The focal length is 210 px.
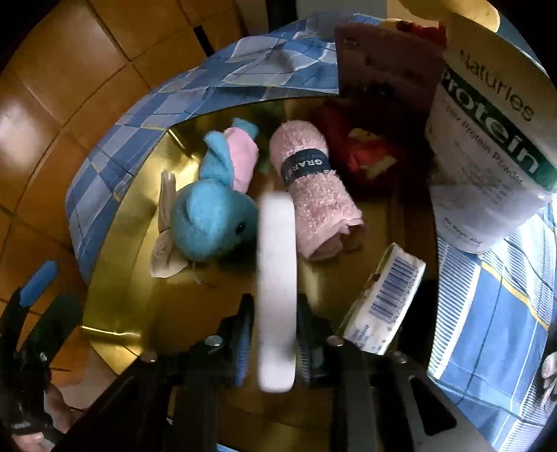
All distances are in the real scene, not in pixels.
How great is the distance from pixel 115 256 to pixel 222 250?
145mm

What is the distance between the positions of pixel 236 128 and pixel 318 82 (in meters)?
0.203

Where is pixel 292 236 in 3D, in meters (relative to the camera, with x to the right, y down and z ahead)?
(0.009, -0.003, 0.107)

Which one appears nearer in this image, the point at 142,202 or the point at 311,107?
the point at 311,107

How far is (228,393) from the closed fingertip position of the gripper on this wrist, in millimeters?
88

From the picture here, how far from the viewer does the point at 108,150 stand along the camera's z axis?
417 mm

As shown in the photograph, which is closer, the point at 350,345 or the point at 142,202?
the point at 350,345

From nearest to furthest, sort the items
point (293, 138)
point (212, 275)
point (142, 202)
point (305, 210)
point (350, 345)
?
point (350, 345) < point (305, 210) < point (293, 138) < point (212, 275) < point (142, 202)

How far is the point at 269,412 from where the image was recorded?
0.399 feet

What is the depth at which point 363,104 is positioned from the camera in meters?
0.157

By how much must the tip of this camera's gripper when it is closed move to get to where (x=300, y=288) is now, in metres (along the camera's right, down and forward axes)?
(0.019, -0.002, 0.027)

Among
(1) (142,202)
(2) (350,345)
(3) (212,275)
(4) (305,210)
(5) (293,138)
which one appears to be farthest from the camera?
(1) (142,202)

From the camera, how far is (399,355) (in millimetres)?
68

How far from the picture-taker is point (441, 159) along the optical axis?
103 mm

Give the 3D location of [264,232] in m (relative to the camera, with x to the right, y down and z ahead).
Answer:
(-0.005, -0.005, 0.107)

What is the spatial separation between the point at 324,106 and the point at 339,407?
22.5cm

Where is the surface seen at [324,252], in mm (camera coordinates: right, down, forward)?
(32, 6, 133)

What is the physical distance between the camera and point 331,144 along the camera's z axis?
0.156 metres

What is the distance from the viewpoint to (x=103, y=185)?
332 millimetres

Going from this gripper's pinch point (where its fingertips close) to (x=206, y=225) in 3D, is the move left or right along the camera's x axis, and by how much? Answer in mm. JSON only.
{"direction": "left", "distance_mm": 40}

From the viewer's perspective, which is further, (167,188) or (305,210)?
(167,188)

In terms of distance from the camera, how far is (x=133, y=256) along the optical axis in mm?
211

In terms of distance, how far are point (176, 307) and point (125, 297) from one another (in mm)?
83

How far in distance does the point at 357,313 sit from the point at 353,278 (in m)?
0.062

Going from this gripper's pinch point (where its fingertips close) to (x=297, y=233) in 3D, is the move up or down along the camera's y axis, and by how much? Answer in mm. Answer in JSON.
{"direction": "up", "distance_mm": 43}

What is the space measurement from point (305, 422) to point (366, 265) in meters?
0.128

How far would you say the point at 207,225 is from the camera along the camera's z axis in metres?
0.122
